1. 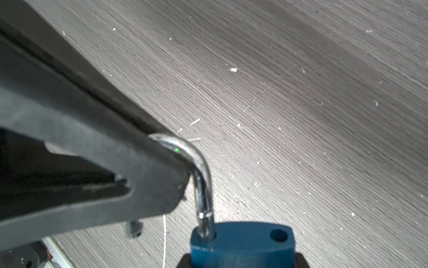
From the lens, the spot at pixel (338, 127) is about 181 mm away.
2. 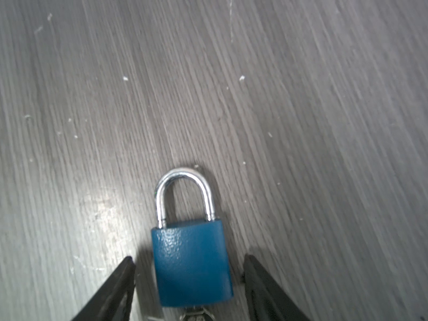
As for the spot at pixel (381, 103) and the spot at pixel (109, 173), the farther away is the spot at pixel (381, 103).
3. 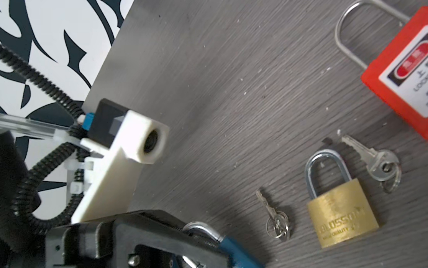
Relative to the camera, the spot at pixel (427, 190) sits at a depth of 110 mm.
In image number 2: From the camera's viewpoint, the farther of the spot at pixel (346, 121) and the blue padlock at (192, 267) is the spot at pixel (346, 121).
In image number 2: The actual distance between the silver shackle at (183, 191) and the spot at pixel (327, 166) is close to 84 mm.
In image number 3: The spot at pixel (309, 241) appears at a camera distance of 153 mm.
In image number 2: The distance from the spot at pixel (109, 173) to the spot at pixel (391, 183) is 162 mm.
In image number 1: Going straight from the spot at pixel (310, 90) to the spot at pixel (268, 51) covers 49 mm.
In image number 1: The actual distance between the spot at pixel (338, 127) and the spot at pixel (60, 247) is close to 317 mm.
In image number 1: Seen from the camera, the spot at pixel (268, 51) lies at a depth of 203 mm.
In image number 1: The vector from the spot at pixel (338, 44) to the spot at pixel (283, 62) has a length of 46 mm.
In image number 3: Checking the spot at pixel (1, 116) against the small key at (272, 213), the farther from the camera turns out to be the spot at pixel (1, 116).
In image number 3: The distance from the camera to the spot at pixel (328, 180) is 151 mm.
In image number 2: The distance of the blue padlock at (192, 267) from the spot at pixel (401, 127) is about 140 mm.
